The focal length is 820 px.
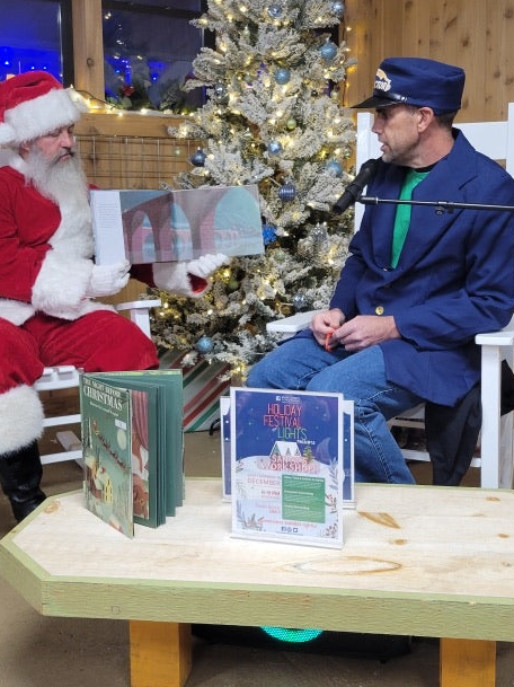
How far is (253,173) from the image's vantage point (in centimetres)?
291

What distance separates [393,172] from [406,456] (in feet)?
2.35

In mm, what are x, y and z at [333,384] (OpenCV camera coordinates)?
(172, 91, 1854)

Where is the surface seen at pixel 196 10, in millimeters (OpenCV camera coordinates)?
(-280, -1548, 3765)

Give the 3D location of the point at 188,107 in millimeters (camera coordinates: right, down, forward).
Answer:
(-301, -1044, 3600)

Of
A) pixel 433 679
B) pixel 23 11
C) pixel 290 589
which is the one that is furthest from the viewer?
pixel 23 11

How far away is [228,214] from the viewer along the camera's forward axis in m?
2.40

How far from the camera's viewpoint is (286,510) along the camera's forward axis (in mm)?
1410

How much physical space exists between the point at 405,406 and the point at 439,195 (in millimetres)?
500

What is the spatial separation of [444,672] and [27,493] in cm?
123

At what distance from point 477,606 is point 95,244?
1.63 metres

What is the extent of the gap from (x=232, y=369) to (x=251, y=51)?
1151 millimetres

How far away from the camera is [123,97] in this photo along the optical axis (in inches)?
136

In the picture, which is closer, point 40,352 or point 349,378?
point 349,378

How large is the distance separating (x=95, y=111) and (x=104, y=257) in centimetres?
120

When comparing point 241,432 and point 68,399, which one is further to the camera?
point 68,399

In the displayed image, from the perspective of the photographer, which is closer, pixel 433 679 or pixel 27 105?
pixel 433 679

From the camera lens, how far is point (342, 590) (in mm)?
1236

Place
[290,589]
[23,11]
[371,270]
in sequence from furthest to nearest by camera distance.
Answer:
1. [23,11]
2. [371,270]
3. [290,589]

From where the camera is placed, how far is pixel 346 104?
3.98 m

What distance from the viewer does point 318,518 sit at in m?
1.39

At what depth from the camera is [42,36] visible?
3.44 metres

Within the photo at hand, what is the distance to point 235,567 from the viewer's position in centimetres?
133
